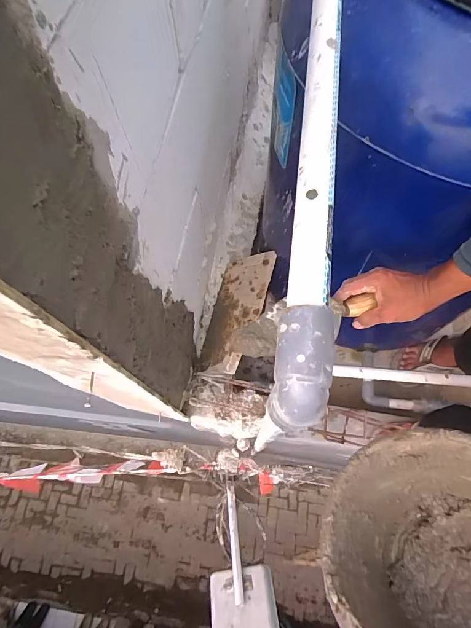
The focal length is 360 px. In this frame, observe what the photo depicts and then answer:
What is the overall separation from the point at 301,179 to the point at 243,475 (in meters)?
0.893

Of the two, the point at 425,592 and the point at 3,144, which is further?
the point at 425,592

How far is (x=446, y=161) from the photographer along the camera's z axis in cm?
45.9

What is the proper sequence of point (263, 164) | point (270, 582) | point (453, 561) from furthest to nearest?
point (263, 164) > point (270, 582) > point (453, 561)

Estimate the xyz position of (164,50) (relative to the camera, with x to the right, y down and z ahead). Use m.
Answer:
(-0.091, -0.336, 0.463)

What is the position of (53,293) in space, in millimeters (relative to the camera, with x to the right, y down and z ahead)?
(-140, -16, 280)

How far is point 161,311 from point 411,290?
0.366m

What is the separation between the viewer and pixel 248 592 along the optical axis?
2.532ft

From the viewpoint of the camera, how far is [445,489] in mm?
476

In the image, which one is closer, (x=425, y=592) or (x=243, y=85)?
(x=425, y=592)

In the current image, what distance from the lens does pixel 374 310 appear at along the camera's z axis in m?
0.540

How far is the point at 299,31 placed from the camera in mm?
512

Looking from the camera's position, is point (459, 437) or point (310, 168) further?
point (459, 437)

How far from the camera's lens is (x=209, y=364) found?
875 mm

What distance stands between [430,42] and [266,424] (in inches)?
30.75

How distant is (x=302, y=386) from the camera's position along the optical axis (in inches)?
7.78

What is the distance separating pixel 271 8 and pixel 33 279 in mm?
1515

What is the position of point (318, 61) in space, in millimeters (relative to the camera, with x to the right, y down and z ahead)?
(66, -200, 287)

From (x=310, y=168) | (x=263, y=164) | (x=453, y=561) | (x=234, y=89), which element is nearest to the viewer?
(x=310, y=168)

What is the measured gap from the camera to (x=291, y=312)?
8.36 inches

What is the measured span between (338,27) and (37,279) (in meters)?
0.314

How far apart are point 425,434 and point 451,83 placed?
41.9 centimetres

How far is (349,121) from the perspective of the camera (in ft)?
1.569
